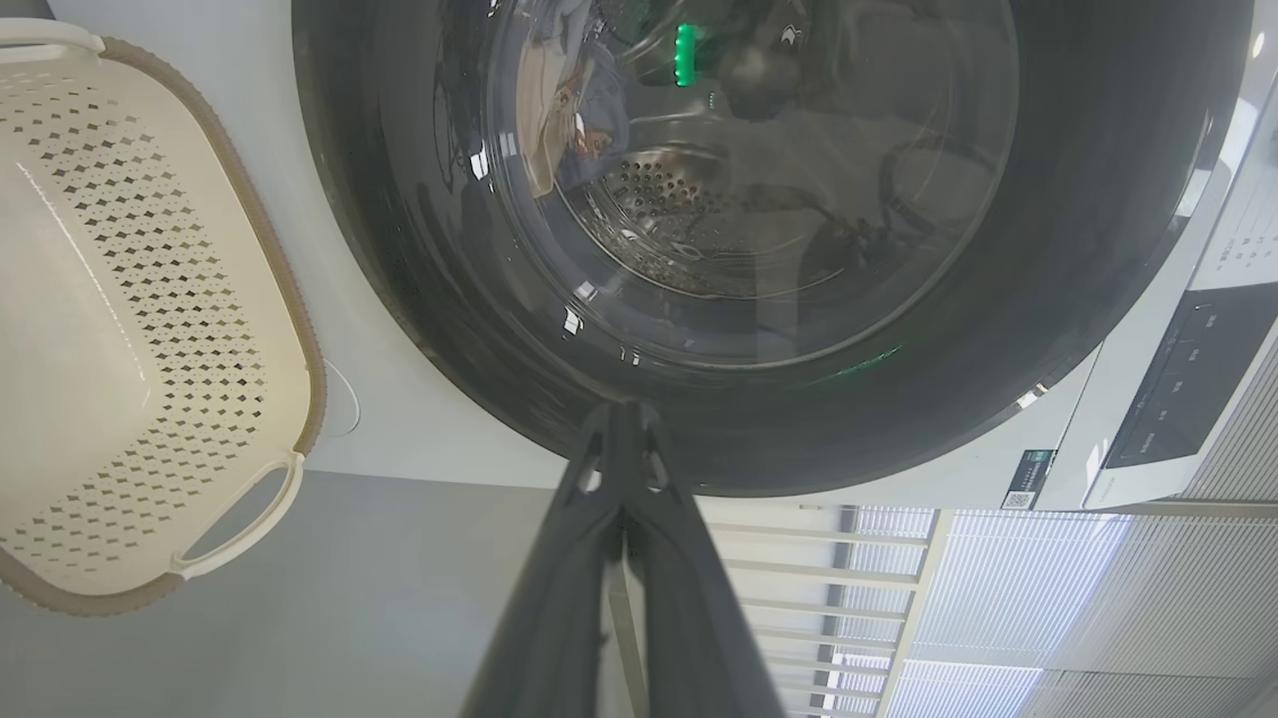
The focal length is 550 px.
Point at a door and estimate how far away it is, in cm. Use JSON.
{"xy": [1114, 207], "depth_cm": 25.4}
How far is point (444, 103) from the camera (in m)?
0.304
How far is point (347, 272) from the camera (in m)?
0.405
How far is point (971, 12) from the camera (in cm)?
27.3
